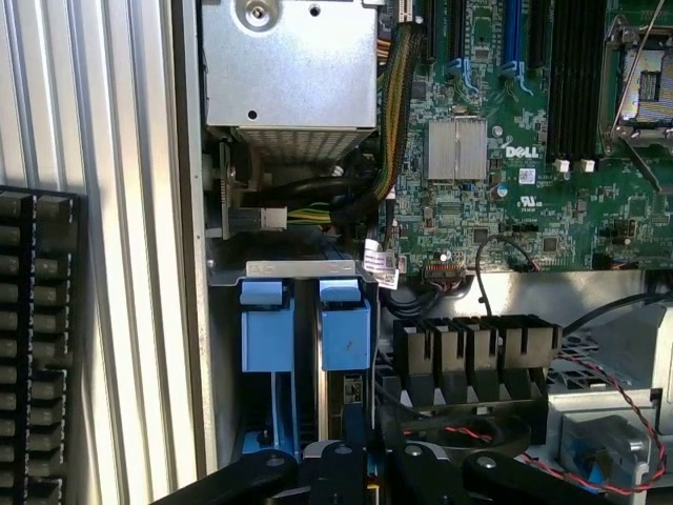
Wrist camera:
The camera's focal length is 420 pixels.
The distance from the camera to the grey cage near [226, 277] comes out to 172 mm.
Of pixel [426, 104] and pixel [315, 323], the lower depth value goes to pixel [315, 323].
The depth at pixel [165, 210] is 312 mm.
